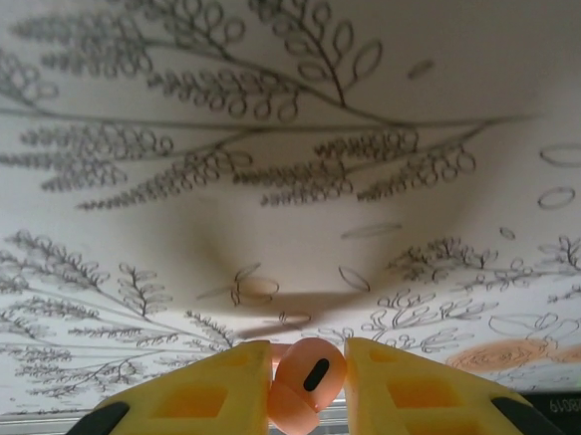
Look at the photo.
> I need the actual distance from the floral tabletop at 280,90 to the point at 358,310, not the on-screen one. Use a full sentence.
The floral tabletop at 280,90 and the point at 358,310 are 69 millimetres apart.
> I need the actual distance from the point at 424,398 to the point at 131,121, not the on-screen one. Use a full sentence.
The point at 424,398 and the point at 131,121 are 68 millimetres apart.
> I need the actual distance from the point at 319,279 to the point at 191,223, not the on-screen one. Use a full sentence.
The point at 319,279 and the point at 191,223 are 32 millimetres apart.
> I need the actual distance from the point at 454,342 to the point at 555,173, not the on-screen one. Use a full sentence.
The point at 454,342 and the point at 555,173 are 81 millimetres apart.
